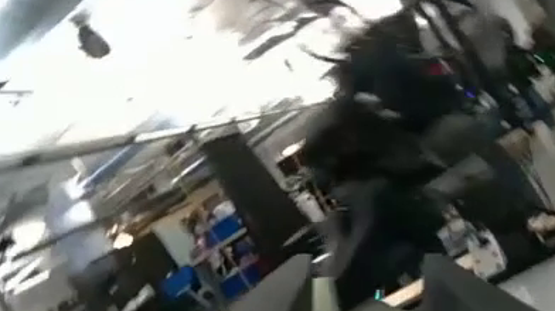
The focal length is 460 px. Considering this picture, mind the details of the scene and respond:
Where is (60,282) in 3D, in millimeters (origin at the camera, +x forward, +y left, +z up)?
(4186, 1901, -1125)

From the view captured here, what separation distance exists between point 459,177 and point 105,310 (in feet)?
14.590

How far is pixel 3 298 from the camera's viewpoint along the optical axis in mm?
4003

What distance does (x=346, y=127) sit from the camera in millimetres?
284

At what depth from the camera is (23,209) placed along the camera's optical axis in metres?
4.360

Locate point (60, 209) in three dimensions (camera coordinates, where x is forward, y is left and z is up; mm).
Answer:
(4452, 1989, -515)

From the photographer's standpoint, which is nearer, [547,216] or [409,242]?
[409,242]

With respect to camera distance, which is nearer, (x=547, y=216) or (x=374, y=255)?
(x=374, y=255)

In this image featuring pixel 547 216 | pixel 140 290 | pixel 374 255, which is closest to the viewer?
pixel 374 255

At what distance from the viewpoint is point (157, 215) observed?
4719 mm

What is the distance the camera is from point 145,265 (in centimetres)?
451.3

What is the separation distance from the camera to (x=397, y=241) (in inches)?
10.19

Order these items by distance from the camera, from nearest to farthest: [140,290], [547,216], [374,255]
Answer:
[374,255]
[547,216]
[140,290]

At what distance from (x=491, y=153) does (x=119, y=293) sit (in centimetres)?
451.4

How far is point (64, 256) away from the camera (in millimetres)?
4313

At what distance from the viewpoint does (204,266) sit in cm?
464.2

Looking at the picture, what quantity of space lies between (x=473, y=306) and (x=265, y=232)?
3.353m

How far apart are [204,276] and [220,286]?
7.27 inches

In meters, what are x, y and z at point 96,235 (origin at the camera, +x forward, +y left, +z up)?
(4.491, 1.686, -0.764)

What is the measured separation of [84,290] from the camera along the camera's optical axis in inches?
165.56

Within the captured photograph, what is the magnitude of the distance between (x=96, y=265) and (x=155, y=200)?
0.818m

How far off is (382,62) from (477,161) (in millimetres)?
122
